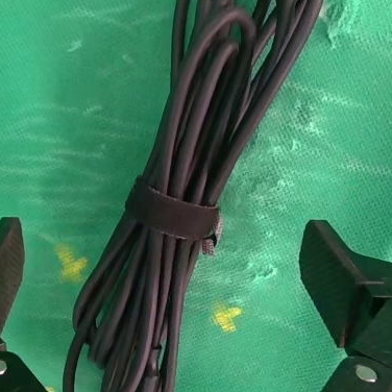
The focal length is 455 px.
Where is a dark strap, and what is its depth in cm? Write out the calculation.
Location: (172, 211)
Edge pixels: (129, 196), (215, 229)
Apparent size = √((215 − 129)² + (229 − 196)²) = 92 px
Physical size ≈ 2.9 cm
Distance from the camera = focal length × physical size / apparent size = 455 × 2.9 / 92 = 14.3 cm
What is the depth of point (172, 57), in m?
0.142
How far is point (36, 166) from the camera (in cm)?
16.7
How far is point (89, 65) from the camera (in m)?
0.158
